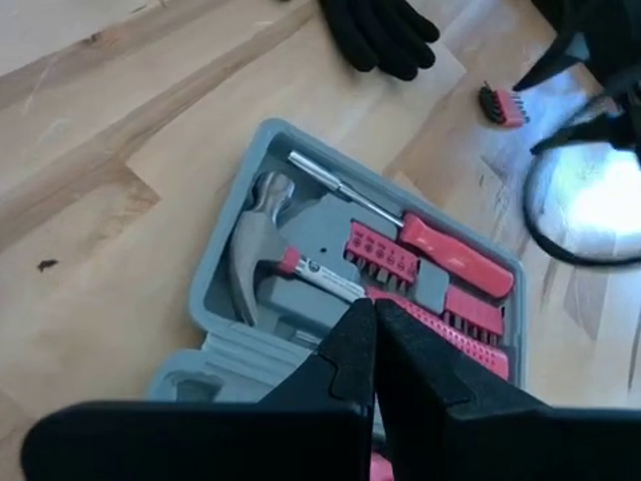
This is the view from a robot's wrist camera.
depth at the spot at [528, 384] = 298 mm
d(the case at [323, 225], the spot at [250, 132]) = 74 mm
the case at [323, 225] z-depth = 233 mm
